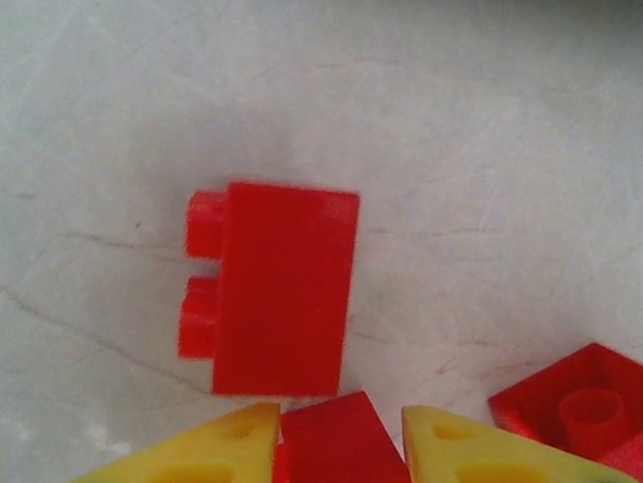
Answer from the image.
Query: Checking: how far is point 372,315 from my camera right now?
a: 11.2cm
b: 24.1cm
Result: a
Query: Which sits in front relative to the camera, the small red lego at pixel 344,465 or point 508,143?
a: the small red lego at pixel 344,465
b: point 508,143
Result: a
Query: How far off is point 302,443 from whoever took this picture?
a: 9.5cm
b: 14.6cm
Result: a
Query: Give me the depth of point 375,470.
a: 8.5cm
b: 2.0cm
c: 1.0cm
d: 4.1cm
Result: a
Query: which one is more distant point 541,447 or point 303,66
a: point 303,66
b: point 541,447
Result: a
